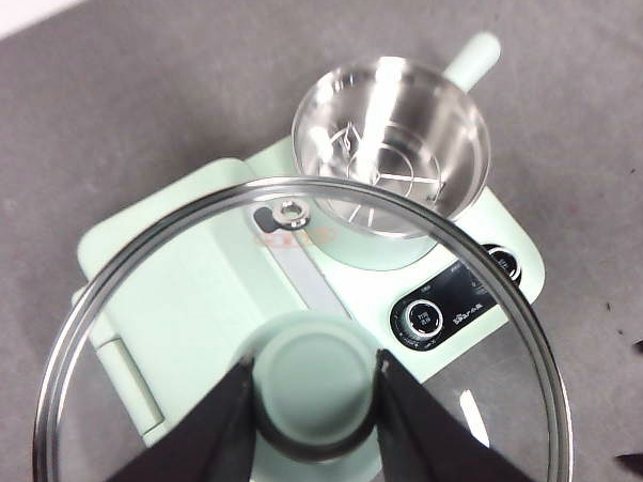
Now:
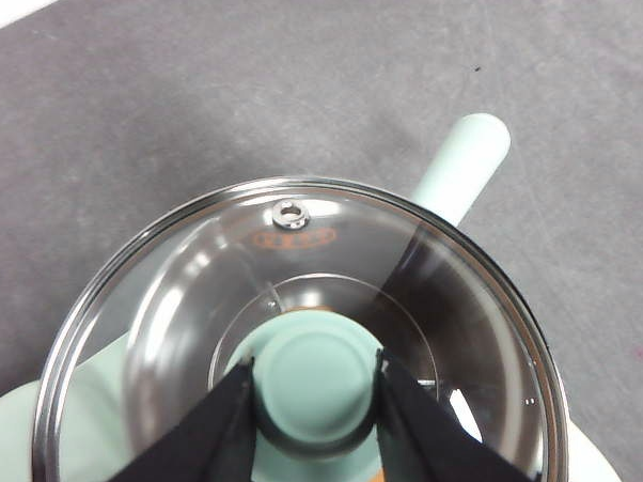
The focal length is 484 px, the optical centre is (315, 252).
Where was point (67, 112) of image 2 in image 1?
[212, 23]
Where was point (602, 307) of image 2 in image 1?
[555, 179]
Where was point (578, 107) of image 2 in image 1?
[564, 50]
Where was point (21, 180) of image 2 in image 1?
[184, 64]
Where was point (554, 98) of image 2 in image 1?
[548, 43]
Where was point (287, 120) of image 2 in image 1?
[359, 41]
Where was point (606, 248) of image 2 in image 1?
[564, 144]
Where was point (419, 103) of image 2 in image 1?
[451, 37]
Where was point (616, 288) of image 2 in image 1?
[566, 169]
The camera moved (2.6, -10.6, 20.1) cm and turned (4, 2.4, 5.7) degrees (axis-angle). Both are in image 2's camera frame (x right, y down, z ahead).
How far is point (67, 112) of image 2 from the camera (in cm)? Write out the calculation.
In image 1: (212, 23)
Lens distortion: small
Without the rotation = (212, 23) rotated by (-4, -2.4, -5.7) degrees = (174, 73)
Shift in x = 174 - 67 = 107 px
Pixels from centre = 174 - 315 = -141 px
Depth = (focal length * move right - pixels from centre * move ahead) / shift = (484 * 2.6 - (-141) * 20.1) / 107 = (1258.4 - (-2834.1)) / 107 = 4092.5 / 107 = 38.2 cm
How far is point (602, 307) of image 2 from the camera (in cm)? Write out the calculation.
In image 1: (555, 179)
Lens distortion: small
Without the rotation = (555, 179) rotated by (-4, -2.4, -5.7) degrees = (522, 193)
Shift in y = 193 - 307 = -114 px
Pixels from centre = 193 - 252 = -59 px
Depth = (focal length * move down - pixels from centre * move ahead) / shift = (484 * (-10.6) - (-59) * 20.1) / (-114) = (-5130.4 - (-1185.9)) / (-114) = -3944.5 / (-114) = 34.6 cm
